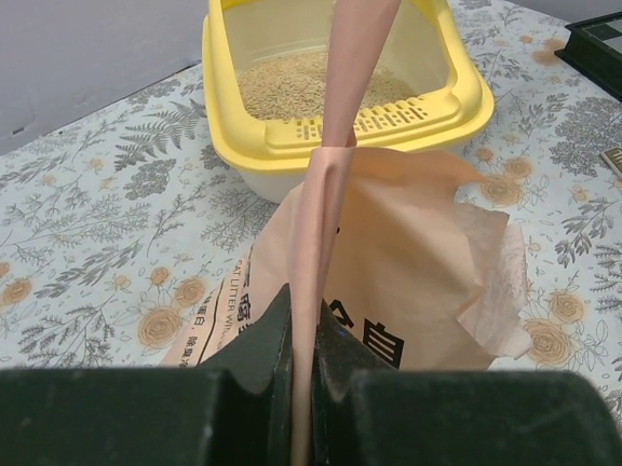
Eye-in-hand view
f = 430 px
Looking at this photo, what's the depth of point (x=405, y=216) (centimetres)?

It's 13.4 centimetres away.

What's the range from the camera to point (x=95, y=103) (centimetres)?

Roughly 61.7 centimetres from the viewpoint.

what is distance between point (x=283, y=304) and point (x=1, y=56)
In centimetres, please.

roughly 59.9 centimetres

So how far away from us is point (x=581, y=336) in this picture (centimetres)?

34.3 centimetres or so.

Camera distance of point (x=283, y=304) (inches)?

Close to 4.7 inches.

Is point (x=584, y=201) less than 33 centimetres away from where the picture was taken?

nope

